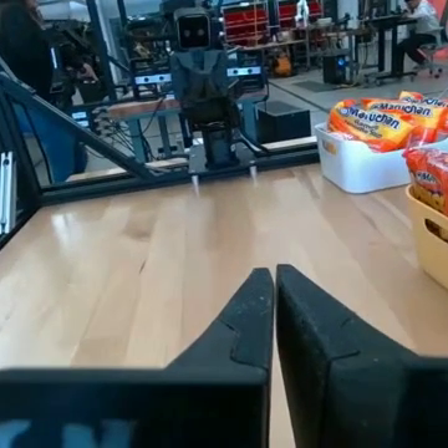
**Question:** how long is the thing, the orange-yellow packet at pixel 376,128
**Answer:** 4.9 inches

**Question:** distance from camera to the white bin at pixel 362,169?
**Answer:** 22.4 inches

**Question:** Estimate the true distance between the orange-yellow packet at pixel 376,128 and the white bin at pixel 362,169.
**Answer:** 2.4 inches

